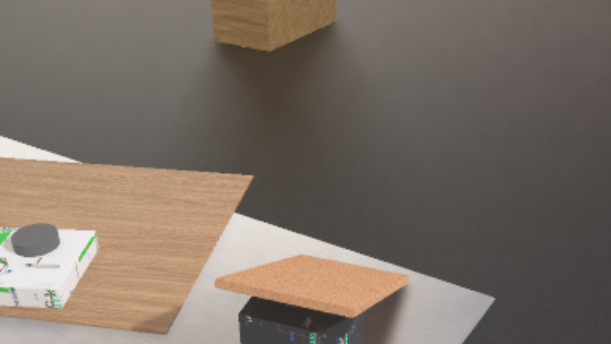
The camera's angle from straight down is 64 degrees.
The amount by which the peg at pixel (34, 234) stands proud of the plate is 9 mm.
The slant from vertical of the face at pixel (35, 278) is 90 degrees.
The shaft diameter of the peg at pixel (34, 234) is 35 mm.
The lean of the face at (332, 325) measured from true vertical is 89 degrees.
